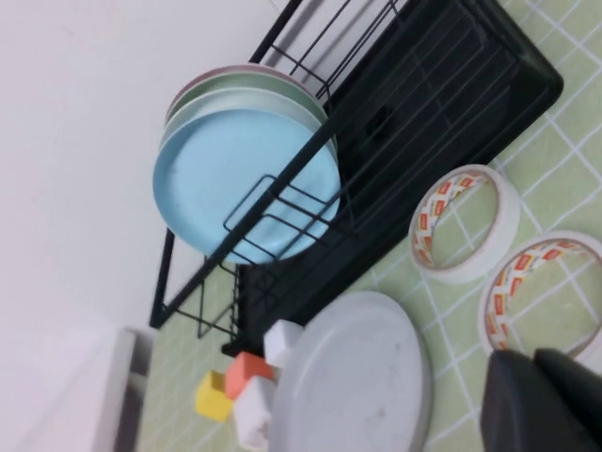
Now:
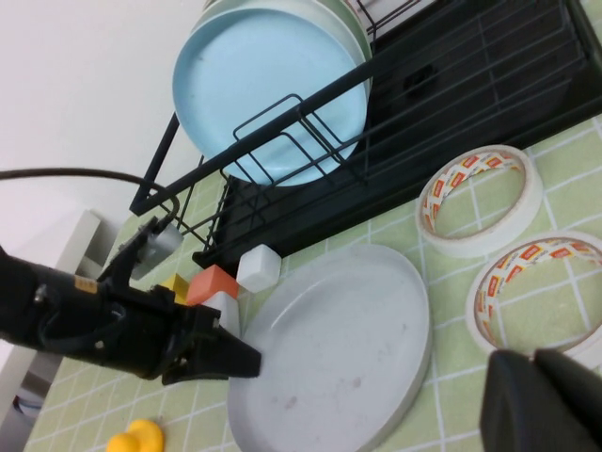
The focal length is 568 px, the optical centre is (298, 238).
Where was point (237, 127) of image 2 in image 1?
[226, 219]
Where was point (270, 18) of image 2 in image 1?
[223, 116]
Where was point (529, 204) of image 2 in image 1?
[508, 215]
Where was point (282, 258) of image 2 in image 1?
[303, 326]
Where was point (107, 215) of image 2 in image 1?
[140, 327]
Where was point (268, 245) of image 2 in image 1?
[286, 318]
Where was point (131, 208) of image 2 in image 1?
[150, 324]
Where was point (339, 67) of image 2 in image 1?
[298, 138]
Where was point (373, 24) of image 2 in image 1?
[325, 82]
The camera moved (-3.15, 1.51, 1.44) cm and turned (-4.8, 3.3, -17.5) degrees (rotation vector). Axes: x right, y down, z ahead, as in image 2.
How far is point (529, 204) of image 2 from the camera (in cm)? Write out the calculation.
Match in image 1: (508, 215)
Lens distortion: small
With the camera's turn undone = (508, 215) rotated by (4.8, -3.3, 17.5) degrees = (477, 227)
Disparity in x = 477 - 529 = -52 px
Pixels from centre = 477 - 298 = 179 px
Depth = (focal length * move right - pixels from centre * move ahead) / disparity = (568 * (-3.15) - 179 * 1.44) / (-52) = (-1789.2 - 257.76) / (-52) = -2046.96 / (-52) = 39.4 cm
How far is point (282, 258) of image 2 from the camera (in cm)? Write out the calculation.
Match in image 1: (303, 326)
Lens distortion: small
With the camera's turn undone = (303, 326) rotated by (4.8, -3.3, 17.5) degrees = (252, 271)
Disparity in x = 252 - 282 = -30 px
Pixels from centre = 252 - 298 = -46 px
Depth = (focal length * move right - pixels from centre * move ahead) / disparity = (568 * (-3.15) - (-46) * 1.44) / (-30) = (-1789.2 - (-66.24)) / (-30) = -1722.96 / (-30) = 57.4 cm
